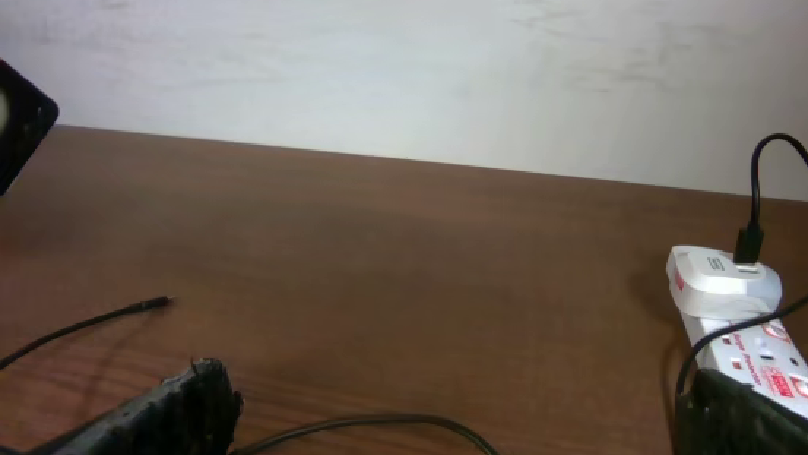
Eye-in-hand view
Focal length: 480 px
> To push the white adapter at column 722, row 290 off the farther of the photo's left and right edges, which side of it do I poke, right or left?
right
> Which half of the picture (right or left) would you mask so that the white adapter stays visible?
left
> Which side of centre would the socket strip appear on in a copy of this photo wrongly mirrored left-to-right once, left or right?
left
